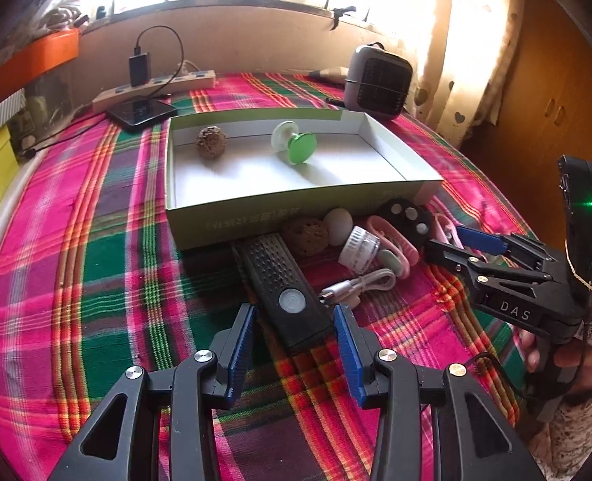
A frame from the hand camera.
Operator: how far the point at (289, 285) from the point at (389, 200)
Answer in centimetres. Use a full sentence.
Robot: The distance of the point at (289, 285) from the point at (389, 200) is about 11.8 cm.
Operator: i need the depth for the point at (462, 206)
Answer in centimetres. Use a full sentence.
Robot: The z-distance from the camera to the point at (462, 206) is 25.1 cm.
Operator: The point at (382, 151) and the point at (196, 265): distance in centimetres? Use a full sentence.
Robot: Measured in 3D, the distance from the point at (382, 151) to the point at (196, 265) is 24.9 cm.
Operator: Camera distance of the point at (201, 218) in centimetres? Use a full sentence.
Robot: Along the camera's viewing axis, the point at (201, 218) is 12.8 cm out.
Operator: Which one is more in the foreground, the point at (196, 265) or the point at (382, 151)? Use a full sentence.
Robot: Of the point at (196, 265) and the point at (382, 151), the one in front from the camera's view is the point at (196, 265).
